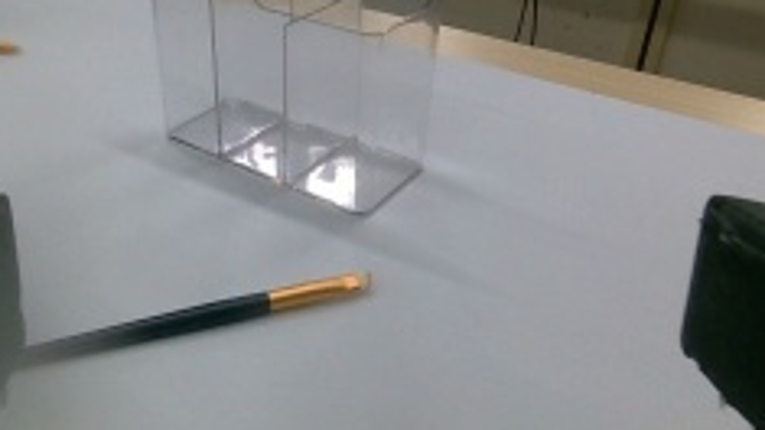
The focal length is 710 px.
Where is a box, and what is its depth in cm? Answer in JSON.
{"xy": [297, 17], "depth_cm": 28.4}
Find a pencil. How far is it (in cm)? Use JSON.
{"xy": [245, 307], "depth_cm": 25.8}
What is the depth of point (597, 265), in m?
0.284
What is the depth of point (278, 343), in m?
0.249
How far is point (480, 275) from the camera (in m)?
0.279
